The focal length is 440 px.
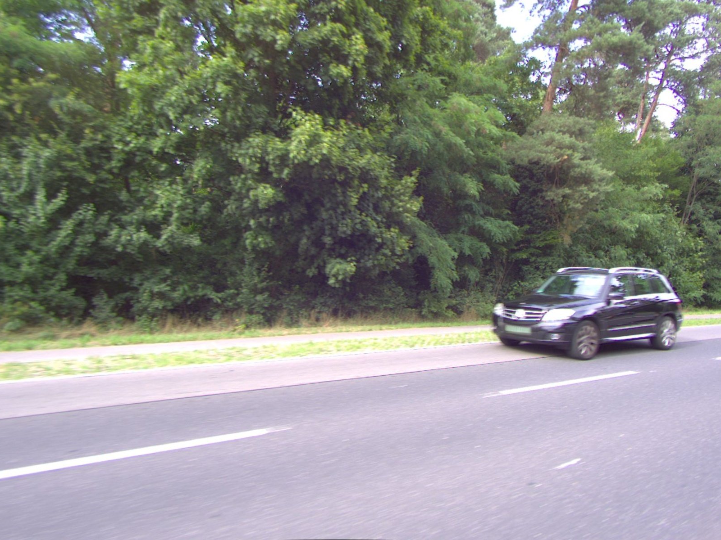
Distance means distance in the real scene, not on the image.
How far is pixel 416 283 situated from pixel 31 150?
44.1 feet

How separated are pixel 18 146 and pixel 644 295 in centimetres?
1609

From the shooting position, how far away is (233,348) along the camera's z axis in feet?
26.7

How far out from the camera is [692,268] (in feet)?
82.4

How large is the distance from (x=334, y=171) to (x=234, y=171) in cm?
317

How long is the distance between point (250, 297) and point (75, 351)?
19.4 feet

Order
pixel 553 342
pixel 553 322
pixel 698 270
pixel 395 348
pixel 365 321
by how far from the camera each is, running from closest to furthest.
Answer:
1. pixel 395 348
2. pixel 553 322
3. pixel 553 342
4. pixel 365 321
5. pixel 698 270

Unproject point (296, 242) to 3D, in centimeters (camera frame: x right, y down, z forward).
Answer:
(-186, -76, 1283)

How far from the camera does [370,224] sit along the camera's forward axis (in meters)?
12.8

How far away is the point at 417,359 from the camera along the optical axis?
7570mm

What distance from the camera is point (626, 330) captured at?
9190 millimetres

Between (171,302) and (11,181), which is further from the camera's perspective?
(171,302)

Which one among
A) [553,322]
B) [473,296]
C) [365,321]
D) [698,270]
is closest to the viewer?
[553,322]

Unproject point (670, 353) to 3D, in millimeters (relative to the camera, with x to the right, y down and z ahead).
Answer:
(6026, 1578, 8937)

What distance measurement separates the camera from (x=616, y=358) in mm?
8289

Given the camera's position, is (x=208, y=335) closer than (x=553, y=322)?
No

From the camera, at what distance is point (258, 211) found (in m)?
12.4

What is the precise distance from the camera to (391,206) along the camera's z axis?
13463mm

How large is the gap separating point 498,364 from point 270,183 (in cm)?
730

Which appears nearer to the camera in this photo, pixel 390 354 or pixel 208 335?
pixel 390 354

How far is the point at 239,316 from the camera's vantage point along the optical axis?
1339cm

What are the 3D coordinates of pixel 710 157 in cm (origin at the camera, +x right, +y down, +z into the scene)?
(1998, -618, 2640)

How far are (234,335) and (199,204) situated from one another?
398 centimetres
